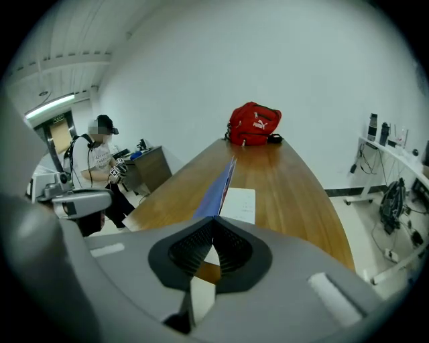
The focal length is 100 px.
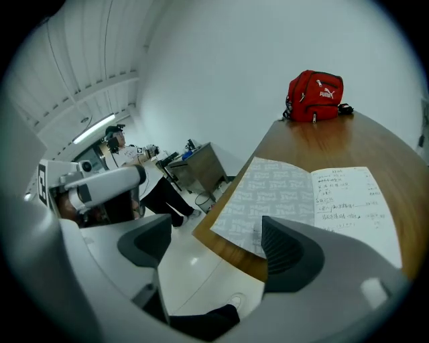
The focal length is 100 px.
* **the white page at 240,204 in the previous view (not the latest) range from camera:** 255 millimeters.
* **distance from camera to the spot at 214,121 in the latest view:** 1175 millimeters.
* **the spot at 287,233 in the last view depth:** 46 millimeters.
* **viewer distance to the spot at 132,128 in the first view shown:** 1447 millimeters.
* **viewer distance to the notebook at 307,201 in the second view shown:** 145 millimeters.
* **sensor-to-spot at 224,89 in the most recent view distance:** 848 millimeters.
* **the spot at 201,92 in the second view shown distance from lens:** 1003 millimeters.
